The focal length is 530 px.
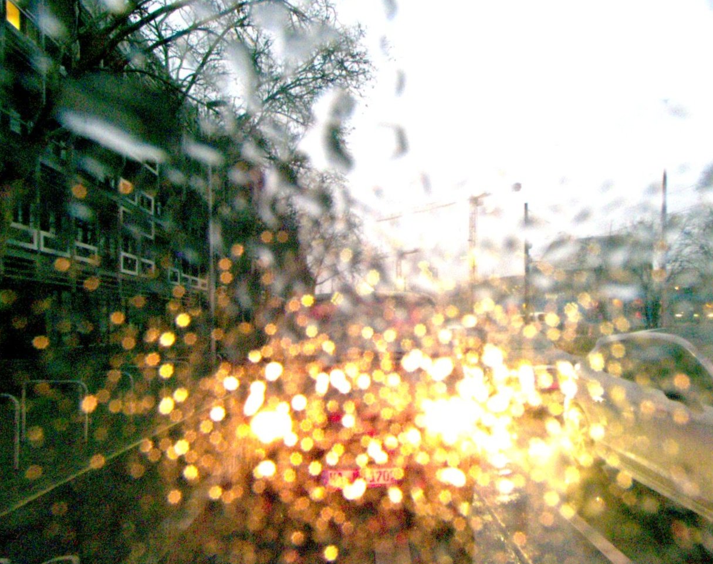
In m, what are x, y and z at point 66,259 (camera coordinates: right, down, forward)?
(-13.42, -0.92, 25.84)

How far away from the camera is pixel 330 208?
2171 centimetres

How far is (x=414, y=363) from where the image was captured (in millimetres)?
5133

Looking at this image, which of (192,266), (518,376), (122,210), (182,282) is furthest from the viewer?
(192,266)

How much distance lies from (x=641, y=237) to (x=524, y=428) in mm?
70292

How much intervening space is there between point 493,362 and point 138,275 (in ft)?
86.5

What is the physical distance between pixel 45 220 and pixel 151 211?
9597 millimetres

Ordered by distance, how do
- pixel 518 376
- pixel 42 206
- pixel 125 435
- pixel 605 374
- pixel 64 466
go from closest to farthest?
pixel 605 374 < pixel 64 466 < pixel 125 435 < pixel 518 376 < pixel 42 206

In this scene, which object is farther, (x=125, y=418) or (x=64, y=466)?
(x=125, y=418)

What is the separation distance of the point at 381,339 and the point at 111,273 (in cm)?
2591

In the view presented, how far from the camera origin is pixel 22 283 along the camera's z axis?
22373 mm

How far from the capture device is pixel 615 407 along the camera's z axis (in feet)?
15.0

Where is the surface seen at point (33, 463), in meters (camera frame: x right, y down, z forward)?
(-4.08, 2.33, 6.80)

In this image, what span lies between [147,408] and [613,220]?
20.3m

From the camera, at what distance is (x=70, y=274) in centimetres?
2413

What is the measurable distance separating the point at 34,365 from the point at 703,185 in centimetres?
7456

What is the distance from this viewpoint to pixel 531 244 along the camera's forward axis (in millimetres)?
37011

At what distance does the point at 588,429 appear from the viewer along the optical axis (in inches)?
197

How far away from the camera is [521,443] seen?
9.25 meters

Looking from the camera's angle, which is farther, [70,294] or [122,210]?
[122,210]

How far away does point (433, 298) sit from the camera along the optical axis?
236 ft

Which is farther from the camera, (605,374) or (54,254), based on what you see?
(54,254)

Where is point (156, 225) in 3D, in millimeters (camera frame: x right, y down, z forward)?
(-12382, -3330, 34699)
